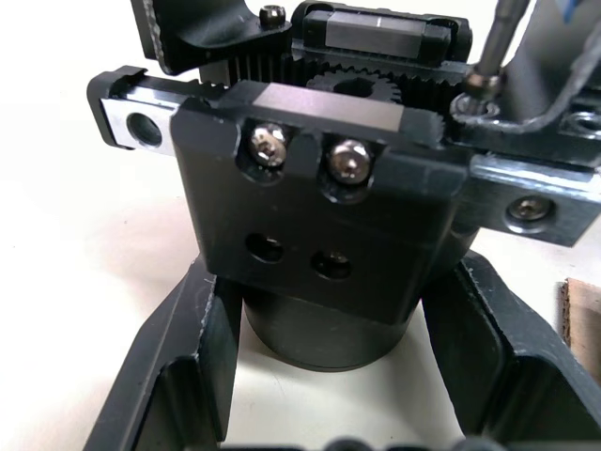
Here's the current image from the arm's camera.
Question: Which is closer: the surface at 576,332, the surface at 457,378?
Answer: The surface at 457,378.

Question: From where this photo was taken, how far away is the surface at 139,270?
Answer: ~0.106 meters.

Question: Which of the surface at 35,248 or the surface at 220,31 is the shorter distance from the camera?
Answer: The surface at 220,31.

Question: Say the depth of the surface at 573,287.
Answer: ~0.103 meters.

Question: Compute the depth of the surface at 337,377 in camera coordinates.
Answer: ~0.088 meters.

